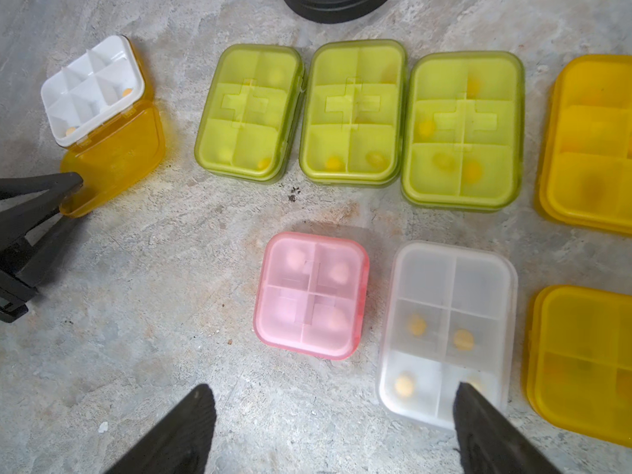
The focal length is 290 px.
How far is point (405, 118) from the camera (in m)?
0.200
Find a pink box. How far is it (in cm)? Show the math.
Position in the image: (314, 270)
Edge pixels: (258, 288), (364, 303)
Span in the image = sqrt((364 - 258)^2 + (303 - 288)^2) = 107 px
True span: about 7.0 cm
Depth = focal length * true span / span in the image = 290 * 7.0 / 107 = 19.0 cm
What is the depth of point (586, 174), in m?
0.169
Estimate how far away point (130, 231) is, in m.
0.247
